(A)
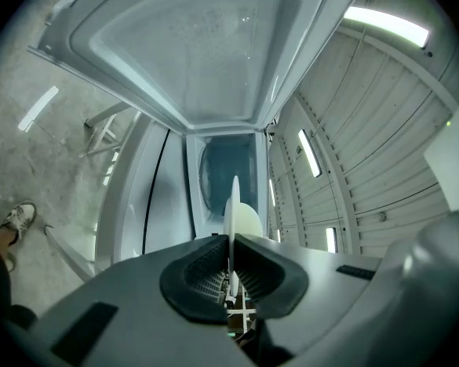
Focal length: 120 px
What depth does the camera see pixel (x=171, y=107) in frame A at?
0.18 m

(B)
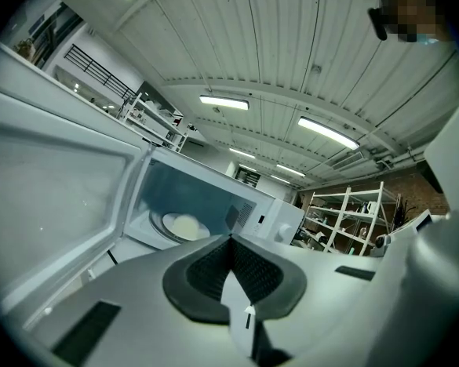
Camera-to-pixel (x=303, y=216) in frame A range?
3.23 m

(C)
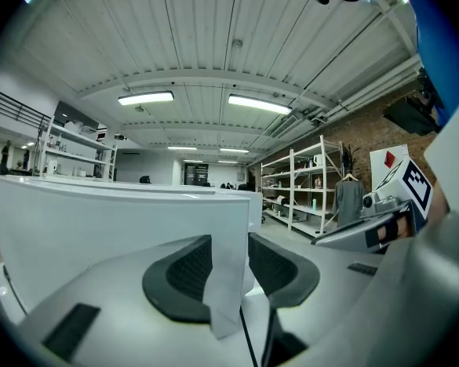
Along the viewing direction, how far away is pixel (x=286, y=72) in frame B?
1.28 m

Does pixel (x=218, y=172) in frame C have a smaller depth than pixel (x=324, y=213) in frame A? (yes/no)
no

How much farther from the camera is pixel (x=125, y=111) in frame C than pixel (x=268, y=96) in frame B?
0.51 m

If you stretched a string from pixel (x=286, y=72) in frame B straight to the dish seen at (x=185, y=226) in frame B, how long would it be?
2.28 m

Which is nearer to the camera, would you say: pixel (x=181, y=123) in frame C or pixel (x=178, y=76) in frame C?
pixel (x=178, y=76) in frame C

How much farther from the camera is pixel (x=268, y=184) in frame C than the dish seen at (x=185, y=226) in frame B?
4.03 m

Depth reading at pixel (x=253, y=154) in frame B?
4.66 m

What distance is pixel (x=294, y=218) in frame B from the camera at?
0.29 m

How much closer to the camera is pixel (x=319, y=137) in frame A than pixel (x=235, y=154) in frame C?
2.58 m

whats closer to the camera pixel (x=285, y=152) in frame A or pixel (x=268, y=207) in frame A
pixel (x=268, y=207) in frame A

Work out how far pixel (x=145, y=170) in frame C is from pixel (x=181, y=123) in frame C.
2.34 m

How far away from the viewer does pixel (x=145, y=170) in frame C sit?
3.98 m

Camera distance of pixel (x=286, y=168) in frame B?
4.35 m

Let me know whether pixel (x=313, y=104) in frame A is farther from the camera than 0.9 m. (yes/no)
yes

